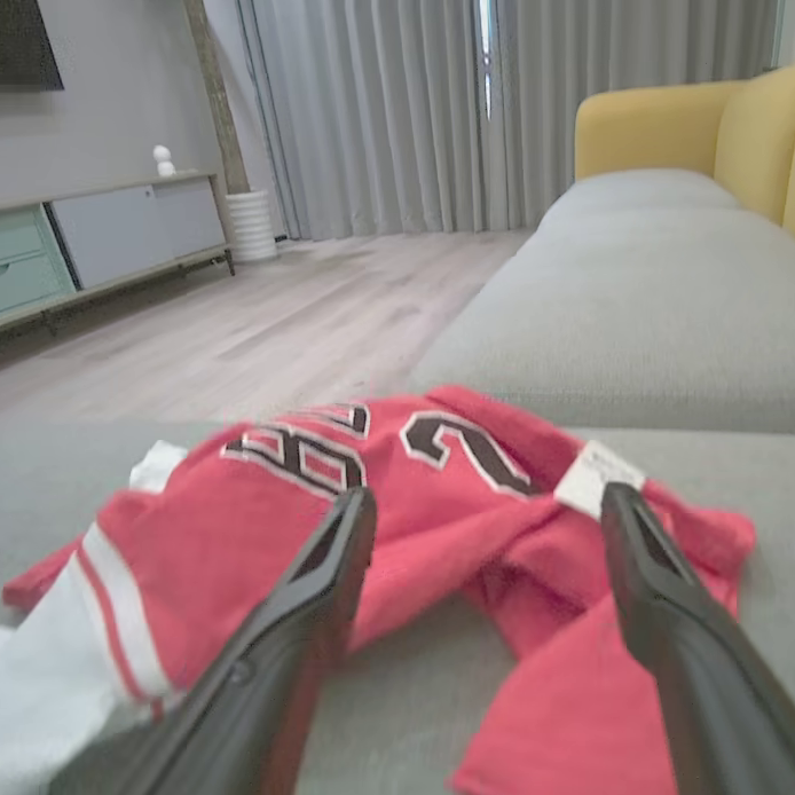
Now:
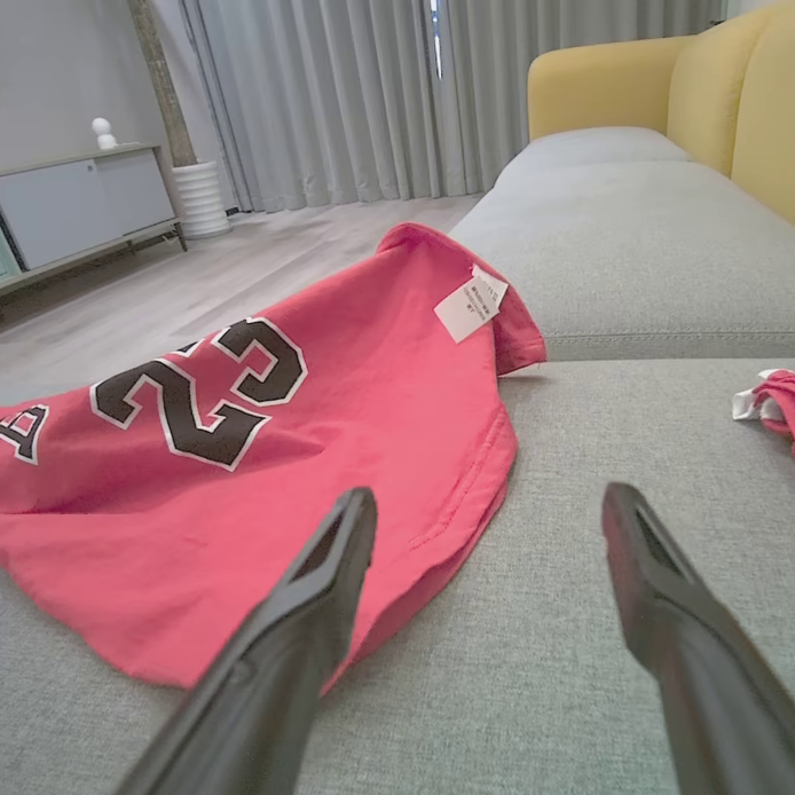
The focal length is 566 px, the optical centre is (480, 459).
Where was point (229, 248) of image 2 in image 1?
[276, 274]
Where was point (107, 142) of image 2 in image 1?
[166, 169]
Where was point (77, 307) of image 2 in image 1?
[126, 326]
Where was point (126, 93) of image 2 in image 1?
[187, 123]
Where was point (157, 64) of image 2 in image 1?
[218, 97]
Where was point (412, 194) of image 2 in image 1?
[456, 227]
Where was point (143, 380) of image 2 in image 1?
moved
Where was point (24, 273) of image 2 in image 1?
[79, 291]
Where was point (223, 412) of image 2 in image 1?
moved
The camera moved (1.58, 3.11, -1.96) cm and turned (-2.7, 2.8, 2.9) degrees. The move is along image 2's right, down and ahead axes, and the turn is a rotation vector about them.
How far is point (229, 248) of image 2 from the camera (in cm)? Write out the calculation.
Same point in image 1: (276, 274)
Lens distortion: small
With the camera's turn undone = (276, 274) rotated by (2.7, -2.8, -2.9) degrees = (230, 252)
Disparity in y = 252 - 248 = 4 px, too small to triangulate
Depth by eye ≈ 277.9 cm
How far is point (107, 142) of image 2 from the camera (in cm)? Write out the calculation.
Same point in image 1: (166, 169)
Lens distortion: too large to triangulate
Depth by eye ≈ 253.8 cm
